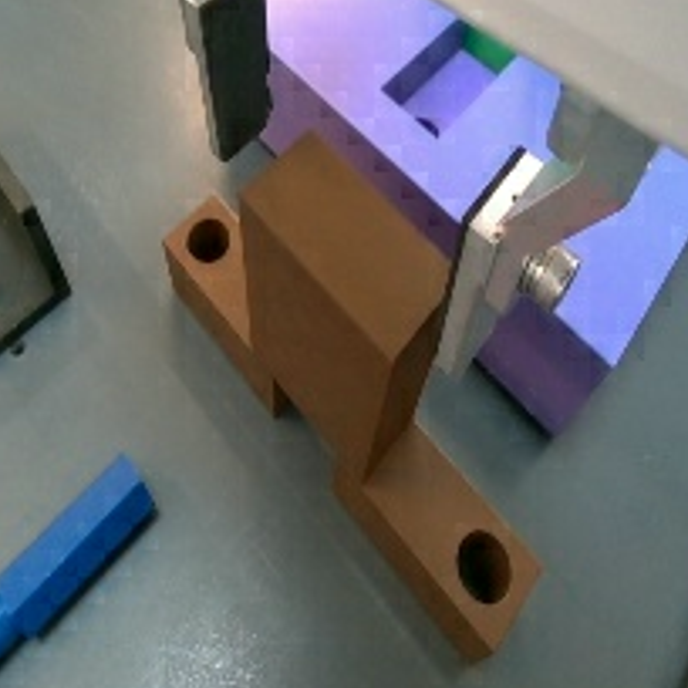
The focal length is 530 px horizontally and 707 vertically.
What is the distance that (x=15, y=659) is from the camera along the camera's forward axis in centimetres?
18.4

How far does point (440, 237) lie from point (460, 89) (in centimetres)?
8.6

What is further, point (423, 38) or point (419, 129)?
point (423, 38)

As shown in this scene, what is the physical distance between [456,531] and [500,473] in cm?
5.1

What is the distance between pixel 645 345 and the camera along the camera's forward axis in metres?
0.266

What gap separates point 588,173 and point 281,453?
0.530 ft

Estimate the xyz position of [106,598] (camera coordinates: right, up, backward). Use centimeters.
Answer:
(-9.1, -7.3, -19.6)

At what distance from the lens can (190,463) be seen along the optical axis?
0.721 feet

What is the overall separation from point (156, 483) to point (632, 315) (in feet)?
0.635

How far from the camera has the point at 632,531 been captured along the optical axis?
0.228 metres

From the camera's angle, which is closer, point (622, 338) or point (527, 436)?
point (622, 338)

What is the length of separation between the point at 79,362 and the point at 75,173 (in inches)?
3.58

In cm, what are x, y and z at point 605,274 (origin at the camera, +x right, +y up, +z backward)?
(10.1, 2.0, -21.0)

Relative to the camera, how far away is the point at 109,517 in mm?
190

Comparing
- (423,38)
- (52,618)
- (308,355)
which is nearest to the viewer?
(308,355)

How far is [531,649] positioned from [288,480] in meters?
0.106

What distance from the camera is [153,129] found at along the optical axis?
0.960 ft

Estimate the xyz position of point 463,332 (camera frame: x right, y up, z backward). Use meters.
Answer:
(0.028, 0.002, -0.125)

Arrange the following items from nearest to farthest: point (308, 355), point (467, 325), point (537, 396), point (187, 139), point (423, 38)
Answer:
point (467, 325), point (308, 355), point (537, 396), point (423, 38), point (187, 139)

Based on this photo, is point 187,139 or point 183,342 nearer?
point 183,342

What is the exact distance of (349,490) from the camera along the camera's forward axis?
0.204m

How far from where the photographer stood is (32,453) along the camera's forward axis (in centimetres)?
21.4

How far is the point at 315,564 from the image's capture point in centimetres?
20.9
